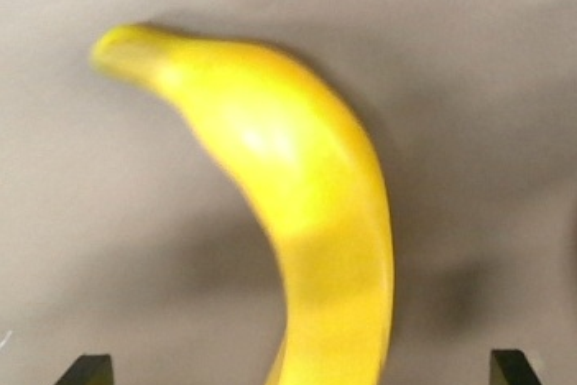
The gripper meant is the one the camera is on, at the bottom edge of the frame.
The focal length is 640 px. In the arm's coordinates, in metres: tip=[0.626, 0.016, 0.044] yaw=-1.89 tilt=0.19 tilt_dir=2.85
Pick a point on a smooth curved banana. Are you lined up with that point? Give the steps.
Smooth curved banana: at (309, 269)
Going straight down, the gripper lands at: (308, 334)
Error right in the image ≈ 0.002 m
Error up in the image ≈ 0.021 m
Image right, in the arm's axes = (cos(yaw), sin(yaw)) = (cos(-1.89), sin(-1.89)) = (-0.314, -0.949)
Image up, in the arm's axes = (-sin(yaw), cos(yaw)) = (0.949, -0.314)
Move = error right × image right + error up × image up = 0.002 × (-0.314, -0.949) + 0.021 × (0.949, -0.314) = (0.019, -0.008) m
Goal = tip + move = (0.626, 0.016) + (0.019, -0.008) = (0.645, 0.008) m
Length of the move = √(0.019² + (-0.008)²) = 0.021 m
Lined up (within 0.02 m)? 0.021 ≥ 0.02, so no
